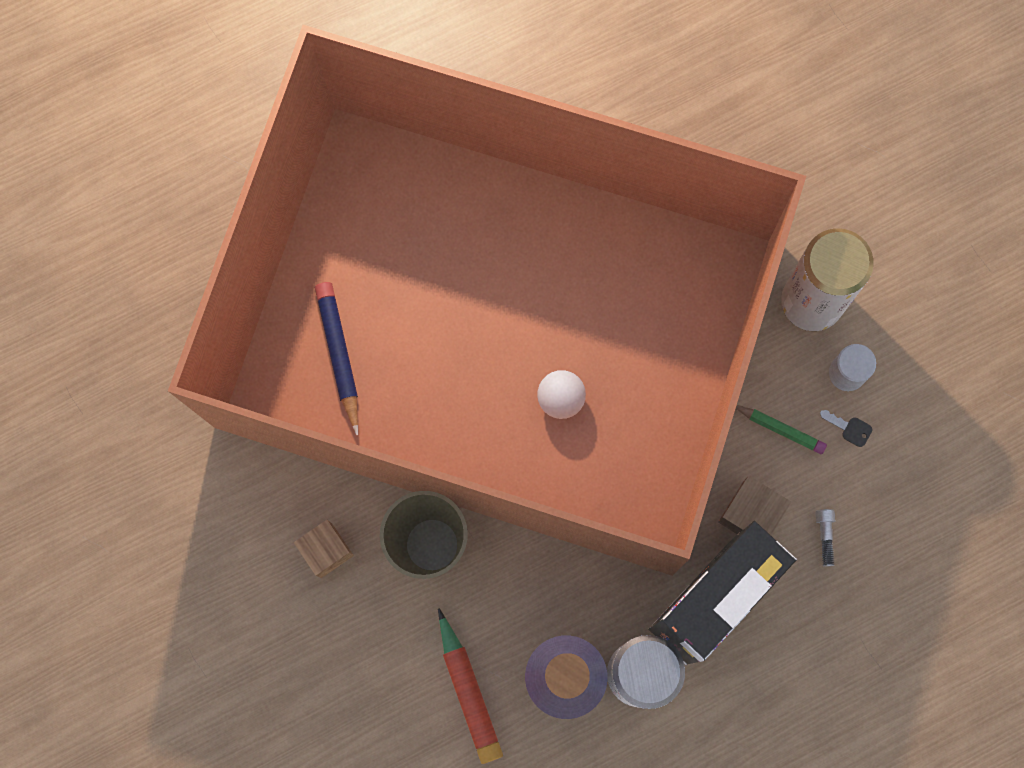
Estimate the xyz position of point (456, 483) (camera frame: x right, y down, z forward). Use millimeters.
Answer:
(-40, 72, 1186)

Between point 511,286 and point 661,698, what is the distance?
1.256ft

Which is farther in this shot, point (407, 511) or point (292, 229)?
point (292, 229)

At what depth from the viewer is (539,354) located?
1.37m

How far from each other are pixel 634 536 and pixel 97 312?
519 millimetres

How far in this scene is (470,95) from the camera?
4.176ft

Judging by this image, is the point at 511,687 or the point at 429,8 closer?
the point at 511,687

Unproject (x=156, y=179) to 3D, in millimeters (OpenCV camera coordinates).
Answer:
(-307, -176, 1412)

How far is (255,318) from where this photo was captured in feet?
4.50

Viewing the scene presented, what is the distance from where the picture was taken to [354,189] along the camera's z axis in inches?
55.24

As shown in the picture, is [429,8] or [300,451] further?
[429,8]

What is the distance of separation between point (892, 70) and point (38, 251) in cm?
75.1

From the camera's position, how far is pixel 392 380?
137.1 cm

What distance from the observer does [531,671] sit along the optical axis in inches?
46.40

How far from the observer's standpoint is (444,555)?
1342mm

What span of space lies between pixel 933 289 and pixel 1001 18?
25.2 cm

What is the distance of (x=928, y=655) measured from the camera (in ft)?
4.34
